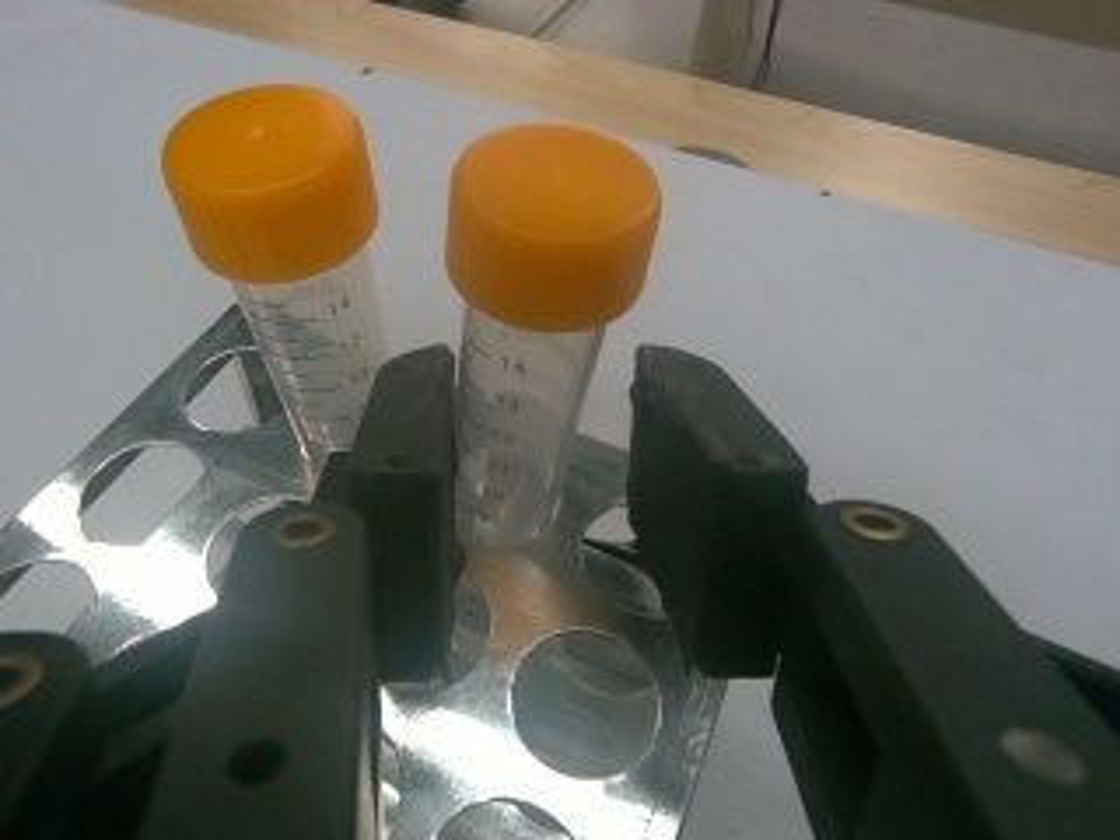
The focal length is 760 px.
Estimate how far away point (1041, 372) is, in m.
0.23
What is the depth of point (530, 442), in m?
0.08
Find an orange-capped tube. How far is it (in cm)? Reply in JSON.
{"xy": [554, 190], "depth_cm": 7.4}
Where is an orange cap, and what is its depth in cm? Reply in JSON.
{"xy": [264, 166], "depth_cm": 7.5}
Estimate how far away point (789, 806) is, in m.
0.16
